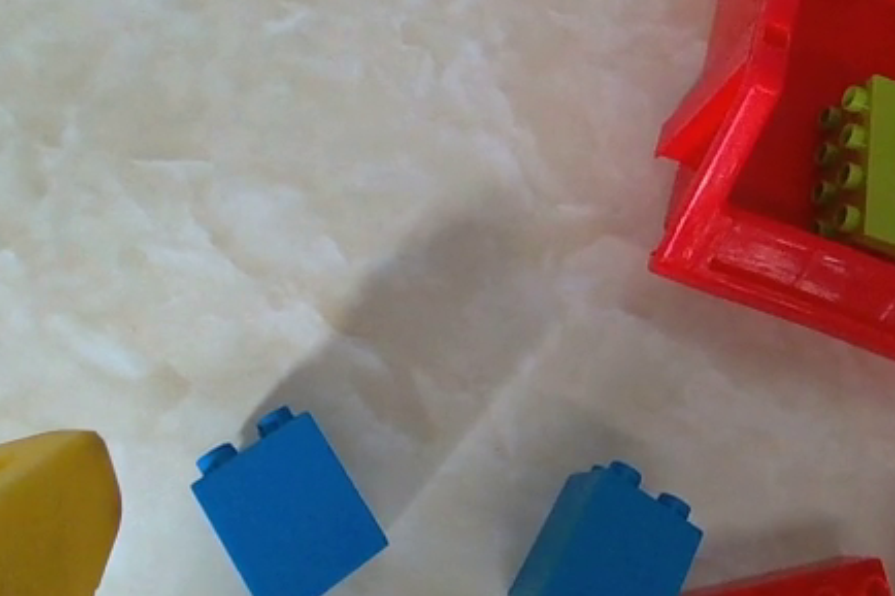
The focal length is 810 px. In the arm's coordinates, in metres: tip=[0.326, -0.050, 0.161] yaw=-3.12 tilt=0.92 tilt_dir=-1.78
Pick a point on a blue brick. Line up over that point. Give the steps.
Blue brick: pixel (293, 524)
Going straight down, the gripper lands at: (379, 517)
Error right in the picture ≈ -0.020 m
Error up in the picture ≈ -0.002 m
Picture right, in the arm's axes = (cos(yaw), sin(yaw)) = (cos(-3.12), sin(-3.12)) = (-1.000, -0.022)
Picture up, in the arm's axes = (-sin(yaw), cos(yaw)) = (0.022, -1.000)
Move = error right · picture right + error up · picture up = -0.020 · (-1.000, -0.022) + (-0.002) · (0.022, -1.000) = (0.020, 0.002) m
Goal = tip + move = (0.326, -0.050) + (0.020, 0.002) = (0.346, -0.048) m
Length of the move = √(0.020² + 0.002²) = 0.02010 m
Lined up already (within 0.02 m)? 0.02010 ≥ 0.02, so no
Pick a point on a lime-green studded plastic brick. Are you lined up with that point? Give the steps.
Lime-green studded plastic brick: pixel (867, 190)
Going straight down, the gripper lands at: (379, 517)
Error right in the picture ≈ 0.152 m
Error up in the picture ≈ 0.103 m
Picture right, in the arm's axes = (cos(yaw), sin(yaw)) = (cos(-3.12), sin(-3.12)) = (-1.000, -0.022)
Picture up, in the arm's axes = (-sin(yaw), cos(yaw)) = (0.022, -1.000)
Move = error right · picture right + error up · picture up = 0.152 · (-1.000, -0.022) + 0.103 · (0.022, -1.000) = (-0.150, -0.106) m
Goal = tip + move = (0.326, -0.050) + (-0.150, -0.106) = (0.176, -0.156) m
Length of the move = √((-0.150)² + (-0.106)²) = 0.184 m
Lined up (within 0.02 m)? 0.184 ≥ 0.02, so no
